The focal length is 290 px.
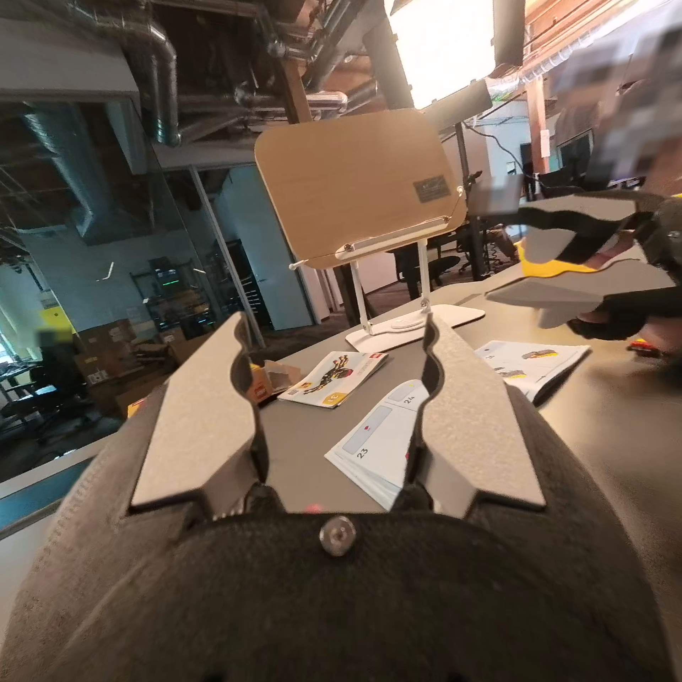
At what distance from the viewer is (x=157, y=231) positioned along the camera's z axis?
413.1 centimetres

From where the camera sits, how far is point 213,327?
393.7 cm

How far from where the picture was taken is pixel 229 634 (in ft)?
0.131

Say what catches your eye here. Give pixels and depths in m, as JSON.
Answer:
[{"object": "grey table", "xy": [306, 435], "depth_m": 0.289}, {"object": "open instruction booklet", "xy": [380, 443], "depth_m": 0.230}, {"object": "closed booklet", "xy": [332, 378], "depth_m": 0.398}, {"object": "wooden book stand", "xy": [358, 184], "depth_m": 0.474}]

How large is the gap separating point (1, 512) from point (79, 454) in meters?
0.098

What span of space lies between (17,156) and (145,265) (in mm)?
1767

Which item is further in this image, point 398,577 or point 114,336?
point 114,336

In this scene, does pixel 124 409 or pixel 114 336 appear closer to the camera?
pixel 124 409

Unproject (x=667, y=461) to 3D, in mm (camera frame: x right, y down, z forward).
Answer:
(183, 68, 161)

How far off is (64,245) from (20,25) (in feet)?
10.628

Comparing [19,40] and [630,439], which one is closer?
[630,439]

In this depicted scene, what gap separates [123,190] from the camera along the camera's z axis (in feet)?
13.142

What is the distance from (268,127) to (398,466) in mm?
4582

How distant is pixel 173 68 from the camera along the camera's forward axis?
221.7cm

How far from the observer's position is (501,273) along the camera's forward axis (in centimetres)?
76.5

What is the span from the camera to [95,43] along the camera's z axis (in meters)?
1.960

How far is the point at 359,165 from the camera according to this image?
0.479m

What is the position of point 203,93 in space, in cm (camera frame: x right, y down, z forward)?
(-138.5, -250.0, 288.7)
